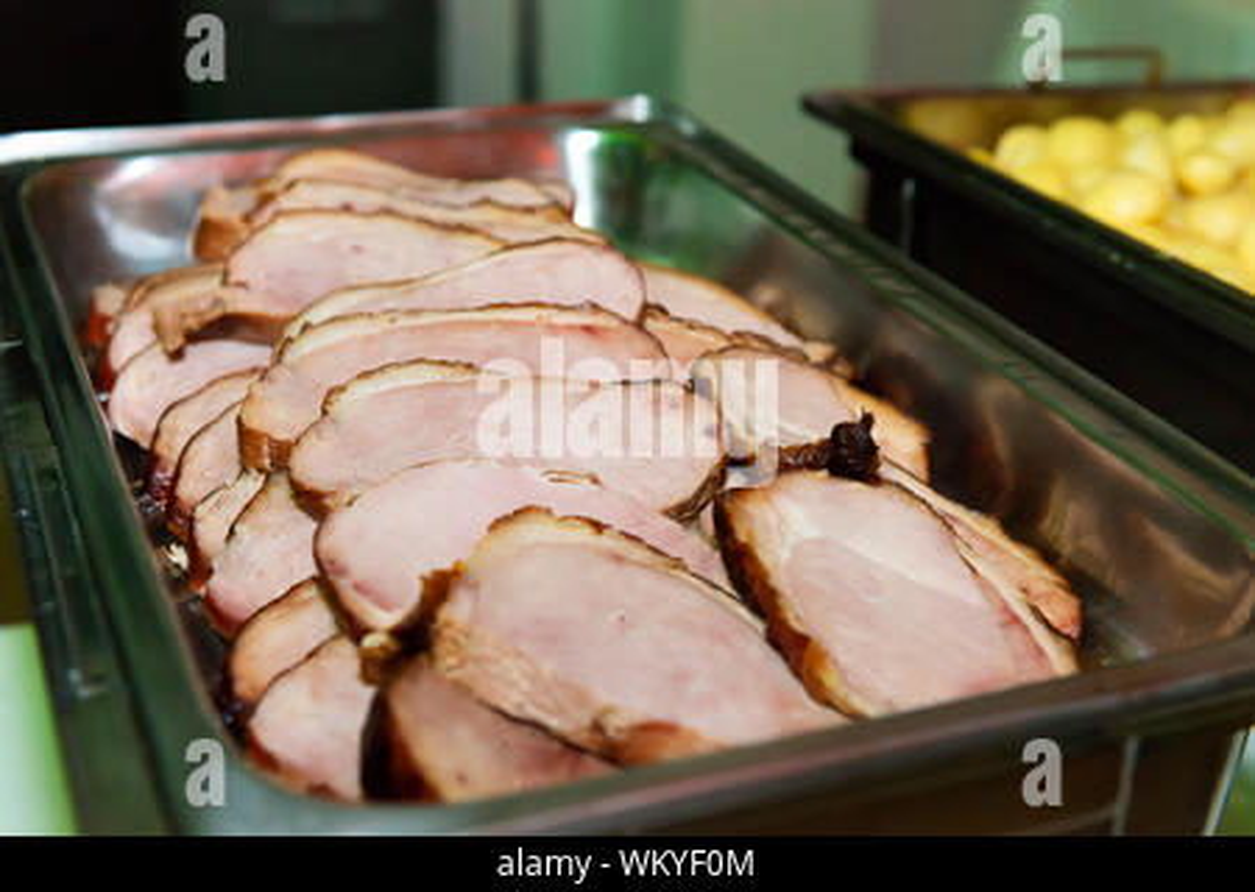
What's the end-to-end length of the ham slice seen at (436, 338)? (Unit: centimeters) Tell me briefly.
Answer:
It's about 13.3 cm long.
Find the distance between the sliced ham seen at (514, 430) and the camera. (Unit: centimeters) Tell me briefly.
Answer:
Somewhere near 66.4 cm.
what's the real distance the ham slice seen at (436, 338) to the yellow potato seen at (1128, 199)
(Unit: centimeters) Tell me briefly.
Answer:
About 32.7 cm.
Find which of the yellow potato seen at (1128, 199) and the ham slice seen at (436, 338) lies farther from the camera. Tell me briefly.
Answer:
It would be the yellow potato.
Whats the length of the sliced ham seen at (514, 430)
(Unit: centimeters) Tell me briefly.
Answer:
About 12.9 cm.
